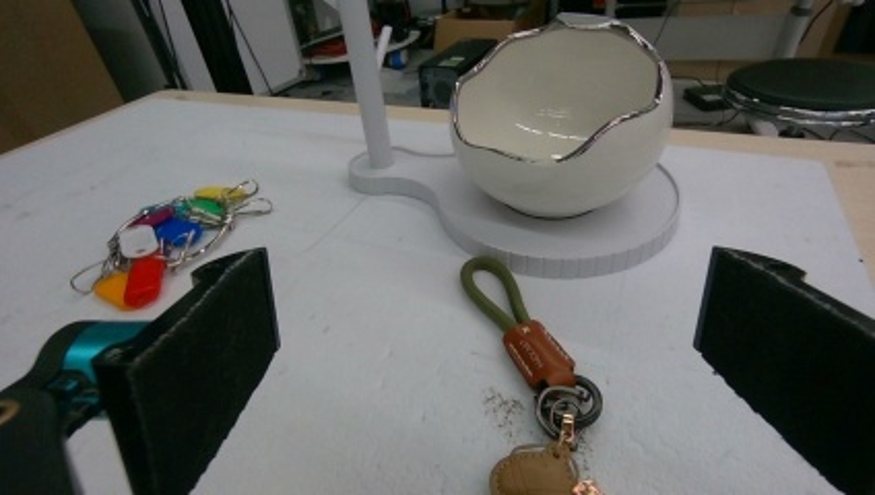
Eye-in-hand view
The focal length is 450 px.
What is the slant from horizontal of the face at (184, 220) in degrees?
11
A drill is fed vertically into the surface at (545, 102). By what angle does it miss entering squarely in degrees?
76
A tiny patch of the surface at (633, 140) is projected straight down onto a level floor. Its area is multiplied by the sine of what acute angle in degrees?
1
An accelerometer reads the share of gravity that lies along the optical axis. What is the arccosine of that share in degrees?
52
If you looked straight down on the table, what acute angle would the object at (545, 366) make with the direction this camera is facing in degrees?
19
